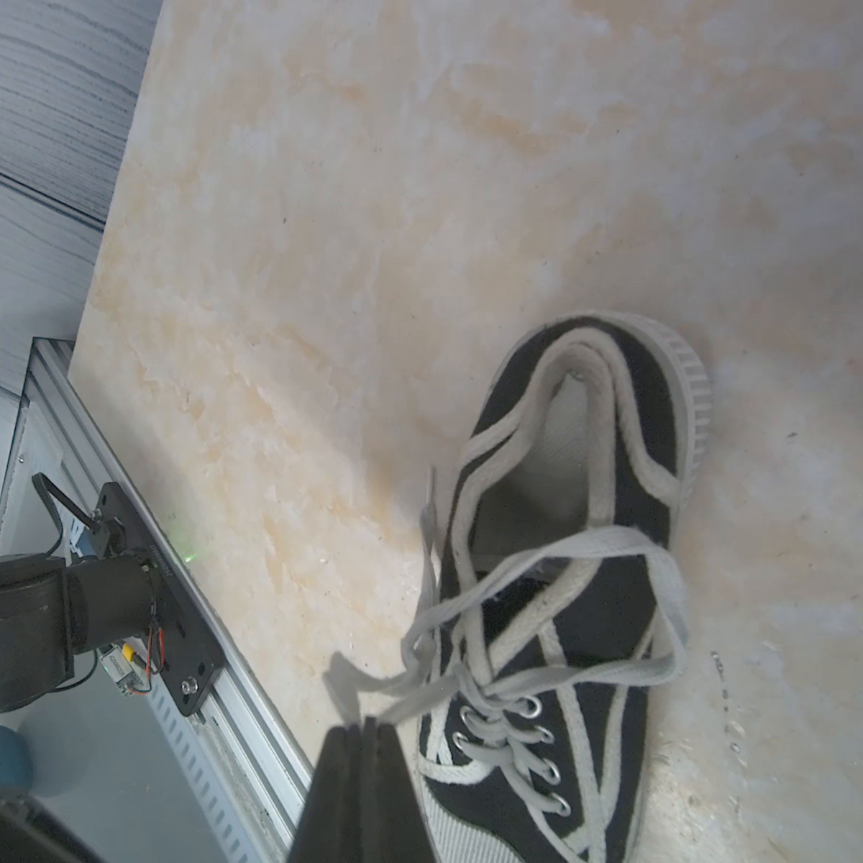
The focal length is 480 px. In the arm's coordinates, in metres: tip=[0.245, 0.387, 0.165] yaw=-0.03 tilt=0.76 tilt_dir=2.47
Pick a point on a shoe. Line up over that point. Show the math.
Shoe: pixel (545, 636)
Spot straight below the gripper: (502, 625)
Gap right in the image ~ 0.011 m
Gap up in the image ~ -0.003 m
Image right, in the arm's axes = (cos(yaw), sin(yaw)) = (cos(-0.03), sin(-0.03)) = (1.000, -0.030)
Image up, in the arm's axes = (-sin(yaw), cos(yaw)) = (0.030, 1.000)
Move = gap right * image right + gap up * image up = 0.011 * (1.000, -0.030) + (-0.003) * (0.030, 1.000) = (0.011, -0.003) m
Goal = tip + move = (0.245, 0.387) + (0.011, -0.003) = (0.256, 0.384) m
Distance to move = sqrt(0.011**2 + (-0.003)**2) = 0.011 m
Already lined up (within 0.02 m)? 0.011 < 0.02, so yes
